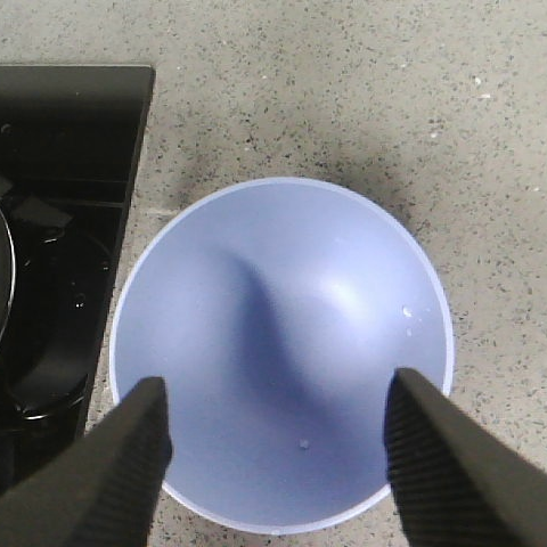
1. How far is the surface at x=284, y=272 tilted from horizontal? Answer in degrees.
About 23°
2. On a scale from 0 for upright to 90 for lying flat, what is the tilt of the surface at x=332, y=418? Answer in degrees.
About 49°
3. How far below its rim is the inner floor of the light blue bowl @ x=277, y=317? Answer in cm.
About 6 cm
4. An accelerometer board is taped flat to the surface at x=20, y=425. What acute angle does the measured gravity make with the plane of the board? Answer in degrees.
About 89°
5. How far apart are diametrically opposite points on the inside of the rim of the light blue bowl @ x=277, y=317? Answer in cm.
About 14 cm
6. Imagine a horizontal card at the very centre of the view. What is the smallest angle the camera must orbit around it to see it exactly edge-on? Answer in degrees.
About 71°
